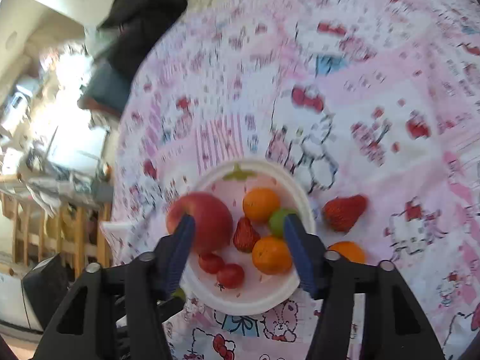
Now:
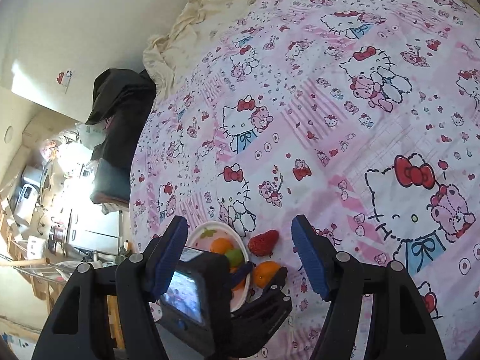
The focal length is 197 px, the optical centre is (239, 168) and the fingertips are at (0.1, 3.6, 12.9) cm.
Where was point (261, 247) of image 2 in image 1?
[351, 218]
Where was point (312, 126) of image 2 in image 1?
[431, 84]
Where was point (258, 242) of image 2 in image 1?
[347, 209]
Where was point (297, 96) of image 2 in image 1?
[412, 45]
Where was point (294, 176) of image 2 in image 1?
[405, 131]
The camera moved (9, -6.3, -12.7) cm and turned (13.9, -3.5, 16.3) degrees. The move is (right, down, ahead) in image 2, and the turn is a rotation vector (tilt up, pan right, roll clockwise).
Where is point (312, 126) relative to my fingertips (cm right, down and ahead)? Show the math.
In image 1: (431, 84)
Lens distortion: too large to triangulate
Estimated depth ≈ 26.6 cm
Right of the camera ≈ 10.6 cm
Down from the camera ≈ -6.1 cm
From the fingertips = (right, down, depth) - fingertips = (10.6, -6.1, 26.6) - (0.1, 3.6, 12.9) = (10.5, -9.7, 13.7) cm
Would closing now pinch that exact spot? no
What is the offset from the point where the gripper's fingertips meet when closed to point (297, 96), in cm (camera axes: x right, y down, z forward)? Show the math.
In image 1: (412, 45)
Lens distortion: too large to triangulate
Estimated depth ≈ 29.4 cm
Right of the camera ≈ 9.4 cm
Down from the camera ≈ -11.7 cm
From the fingertips = (right, down, depth) - fingertips = (9.4, -11.7, 29.4) - (0.1, 3.6, 12.9) = (9.3, -15.3, 16.5) cm
Would closing now pinch that exact spot? no
